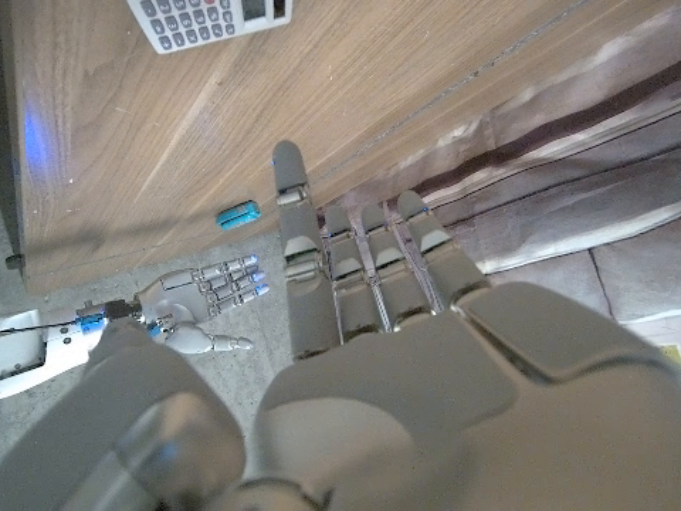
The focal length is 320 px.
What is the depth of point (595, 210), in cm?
56.8
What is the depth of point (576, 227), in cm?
58.3
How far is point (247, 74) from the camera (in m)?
0.255
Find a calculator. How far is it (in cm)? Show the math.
Location: (183, 23)
Endpoints: (141, 26), (277, 26)
Size in pixels = 277 - 141 = 136 px
True size ≈ 7.7 cm
Distance from the camera = focal length · true size / size in pixels = 320 · 7.7 / 136 = 18.1 cm
